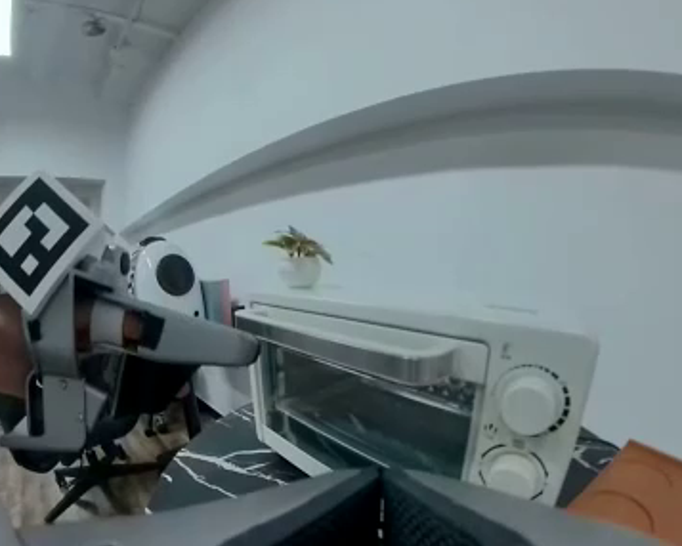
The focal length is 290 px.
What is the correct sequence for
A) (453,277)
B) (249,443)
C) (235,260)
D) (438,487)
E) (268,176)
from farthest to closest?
(235,260) → (268,176) → (453,277) → (249,443) → (438,487)

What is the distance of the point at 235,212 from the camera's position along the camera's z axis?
5.046 feet

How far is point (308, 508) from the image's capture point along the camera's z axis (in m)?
0.07

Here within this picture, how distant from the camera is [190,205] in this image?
6.466 feet

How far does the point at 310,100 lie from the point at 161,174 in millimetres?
1613

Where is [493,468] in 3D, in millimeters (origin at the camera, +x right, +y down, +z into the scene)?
(109, 141, 159)

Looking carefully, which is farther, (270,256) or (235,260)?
(235,260)

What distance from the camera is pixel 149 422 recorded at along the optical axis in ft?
5.28

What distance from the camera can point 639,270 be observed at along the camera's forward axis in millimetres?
460

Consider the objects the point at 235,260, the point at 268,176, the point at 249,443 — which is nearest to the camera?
the point at 249,443

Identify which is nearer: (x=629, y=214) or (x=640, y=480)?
(x=640, y=480)

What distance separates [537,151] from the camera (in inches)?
24.74

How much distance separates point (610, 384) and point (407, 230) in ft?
2.32

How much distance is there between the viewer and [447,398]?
220mm

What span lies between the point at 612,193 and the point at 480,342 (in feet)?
2.20

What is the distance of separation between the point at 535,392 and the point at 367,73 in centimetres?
94.2

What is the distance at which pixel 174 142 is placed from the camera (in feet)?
6.14

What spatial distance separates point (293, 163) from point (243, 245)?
49.4 cm

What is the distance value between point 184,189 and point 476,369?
1.91 m

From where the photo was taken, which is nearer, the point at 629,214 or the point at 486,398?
the point at 486,398

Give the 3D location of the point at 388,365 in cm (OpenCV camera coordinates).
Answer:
(3.2, 6.4, 18.9)

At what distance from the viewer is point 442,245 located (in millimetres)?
797

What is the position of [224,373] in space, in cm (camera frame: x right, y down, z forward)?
(-72.4, 58.4, 165.6)
